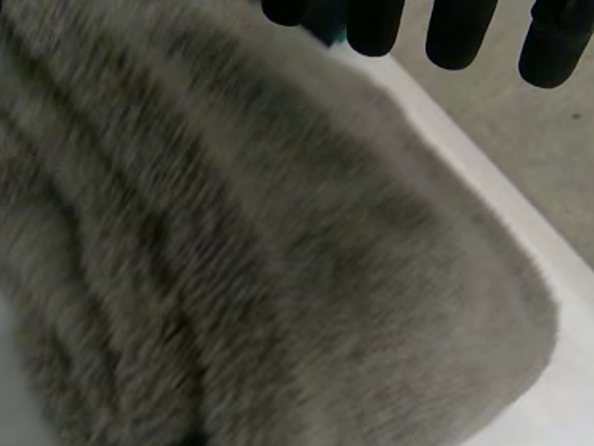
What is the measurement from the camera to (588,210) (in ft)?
2.313

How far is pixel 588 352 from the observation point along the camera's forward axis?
1.380ft

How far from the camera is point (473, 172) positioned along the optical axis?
2.195 ft

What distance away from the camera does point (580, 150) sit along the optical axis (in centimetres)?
72.1

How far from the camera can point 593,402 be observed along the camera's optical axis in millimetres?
350

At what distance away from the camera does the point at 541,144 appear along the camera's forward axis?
75.0 centimetres

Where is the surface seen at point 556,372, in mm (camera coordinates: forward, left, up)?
(347, -144, -83)

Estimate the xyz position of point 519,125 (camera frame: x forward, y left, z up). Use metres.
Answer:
(0.773, -0.265, 0.115)

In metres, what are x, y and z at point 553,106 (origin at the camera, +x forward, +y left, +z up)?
(0.748, -0.295, 0.133)

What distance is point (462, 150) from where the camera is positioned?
0.719 meters

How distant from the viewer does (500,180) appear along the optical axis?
2.402 ft

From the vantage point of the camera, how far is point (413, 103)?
754mm
